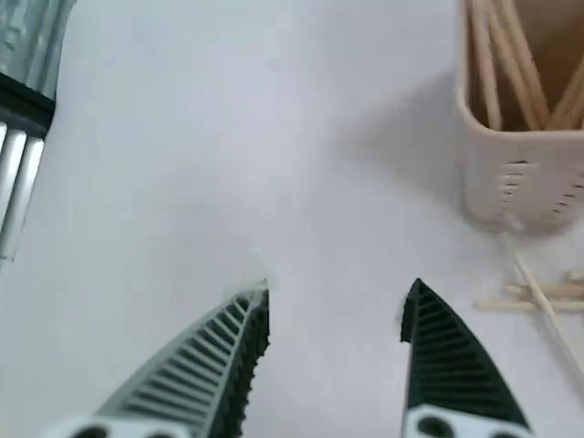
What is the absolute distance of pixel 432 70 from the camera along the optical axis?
0.318 metres

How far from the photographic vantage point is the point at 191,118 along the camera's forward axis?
1.339 feet

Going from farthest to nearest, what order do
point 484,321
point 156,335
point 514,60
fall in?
point 156,335 > point 484,321 > point 514,60

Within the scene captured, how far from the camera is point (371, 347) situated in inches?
11.57

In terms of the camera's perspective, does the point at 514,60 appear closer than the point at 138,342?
Yes

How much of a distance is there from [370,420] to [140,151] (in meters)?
0.329

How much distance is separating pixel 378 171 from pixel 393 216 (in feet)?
0.127

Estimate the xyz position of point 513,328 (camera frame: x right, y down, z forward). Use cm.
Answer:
(14.0, 6.7, 26.2)

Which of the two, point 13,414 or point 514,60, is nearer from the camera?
point 514,60

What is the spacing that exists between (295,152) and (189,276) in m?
0.145

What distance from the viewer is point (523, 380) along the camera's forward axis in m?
0.253

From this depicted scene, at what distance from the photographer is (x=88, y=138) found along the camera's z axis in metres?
0.464

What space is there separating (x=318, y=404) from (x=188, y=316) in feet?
0.447

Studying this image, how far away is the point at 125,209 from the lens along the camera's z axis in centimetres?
41.9

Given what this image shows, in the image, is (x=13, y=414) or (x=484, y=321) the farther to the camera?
(x=13, y=414)

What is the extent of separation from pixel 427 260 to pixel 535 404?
106mm

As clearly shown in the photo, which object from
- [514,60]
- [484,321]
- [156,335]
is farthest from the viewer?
[156,335]

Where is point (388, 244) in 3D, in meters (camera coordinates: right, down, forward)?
(0.071, 0.017, 0.304)

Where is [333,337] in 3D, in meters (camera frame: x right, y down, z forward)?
(0.030, 0.086, 0.306)

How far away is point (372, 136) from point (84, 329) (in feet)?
1.085

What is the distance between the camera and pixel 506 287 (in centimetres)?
26.8

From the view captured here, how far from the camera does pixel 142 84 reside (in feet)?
1.464

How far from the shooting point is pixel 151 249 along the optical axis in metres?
0.395
